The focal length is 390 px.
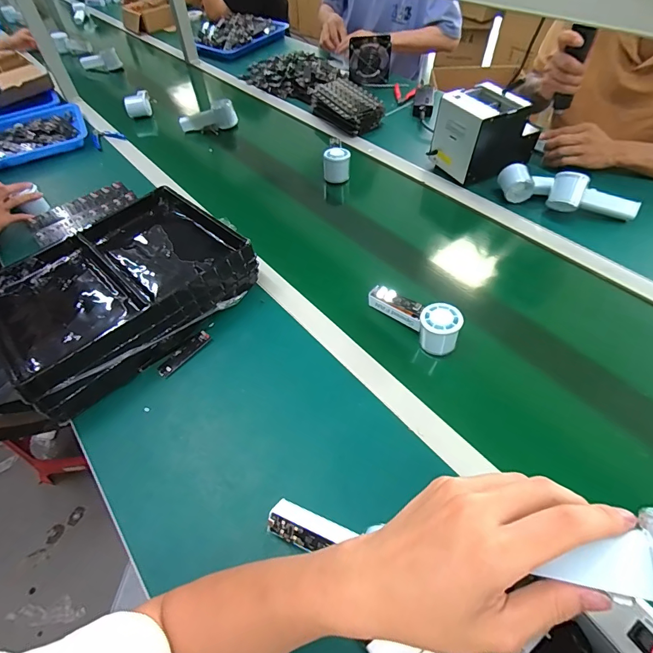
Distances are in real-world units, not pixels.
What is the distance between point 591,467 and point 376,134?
84.4 centimetres

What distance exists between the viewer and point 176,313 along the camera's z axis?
0.577 metres

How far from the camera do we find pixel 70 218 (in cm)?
72.2

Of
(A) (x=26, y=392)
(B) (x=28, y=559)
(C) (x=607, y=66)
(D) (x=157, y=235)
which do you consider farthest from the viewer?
(B) (x=28, y=559)

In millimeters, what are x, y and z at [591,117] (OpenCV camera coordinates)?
(635, -504, 946)

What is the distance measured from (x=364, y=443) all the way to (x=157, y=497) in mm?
267

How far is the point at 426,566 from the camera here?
227 mm

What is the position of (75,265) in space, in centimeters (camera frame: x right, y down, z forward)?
(-43.8, -10.7, 66.0)

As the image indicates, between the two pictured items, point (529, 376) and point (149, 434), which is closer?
point (149, 434)

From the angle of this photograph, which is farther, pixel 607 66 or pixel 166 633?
pixel 607 66

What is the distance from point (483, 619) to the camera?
22.1 centimetres

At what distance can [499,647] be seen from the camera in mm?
219

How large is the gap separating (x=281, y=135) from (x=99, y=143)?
115.6cm

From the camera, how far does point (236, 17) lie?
133.5 centimetres

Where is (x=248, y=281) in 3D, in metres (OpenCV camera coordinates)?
(-0.135, -0.078, 0.661)

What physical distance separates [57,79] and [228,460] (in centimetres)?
129.3

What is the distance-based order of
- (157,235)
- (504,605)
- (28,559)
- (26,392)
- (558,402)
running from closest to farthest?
(504,605), (26,392), (558,402), (157,235), (28,559)

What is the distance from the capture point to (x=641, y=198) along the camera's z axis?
2.587 ft

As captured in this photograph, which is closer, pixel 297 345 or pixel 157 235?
pixel 297 345

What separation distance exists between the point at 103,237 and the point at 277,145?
1.546 m

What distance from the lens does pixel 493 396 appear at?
2.076ft

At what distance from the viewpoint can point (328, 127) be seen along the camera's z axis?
1.034 m

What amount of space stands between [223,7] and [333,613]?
2088 mm
